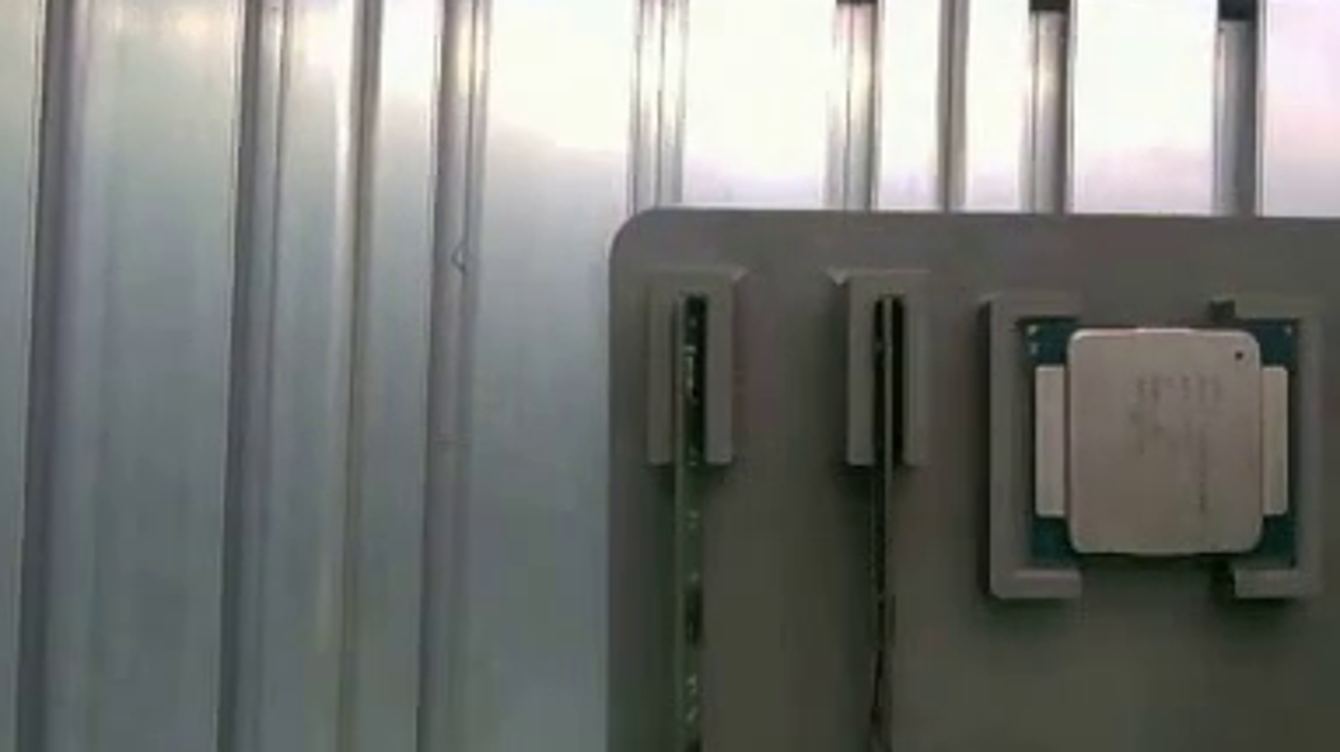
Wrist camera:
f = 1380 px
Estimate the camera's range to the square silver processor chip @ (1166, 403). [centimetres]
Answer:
26.1 cm
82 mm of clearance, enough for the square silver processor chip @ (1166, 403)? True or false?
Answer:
true
